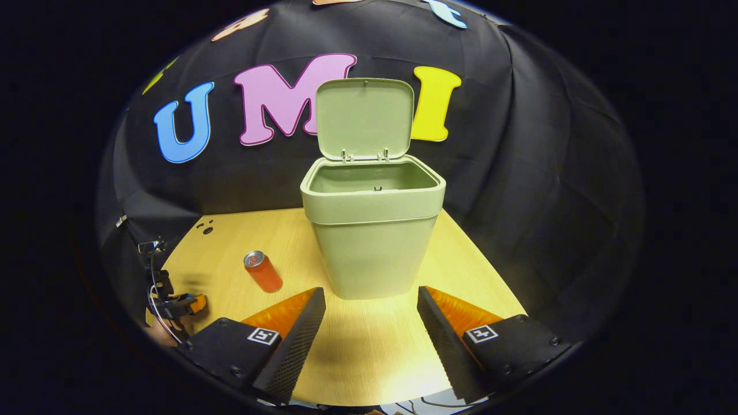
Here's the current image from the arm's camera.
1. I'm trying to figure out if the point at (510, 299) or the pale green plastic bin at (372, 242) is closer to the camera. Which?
pale green plastic bin at (372, 242)
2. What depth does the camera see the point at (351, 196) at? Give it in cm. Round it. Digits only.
22
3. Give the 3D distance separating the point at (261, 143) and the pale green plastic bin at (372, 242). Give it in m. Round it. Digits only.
0.47
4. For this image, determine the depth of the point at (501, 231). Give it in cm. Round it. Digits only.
64
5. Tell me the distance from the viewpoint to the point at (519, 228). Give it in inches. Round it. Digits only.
22
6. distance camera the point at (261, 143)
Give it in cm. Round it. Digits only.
45
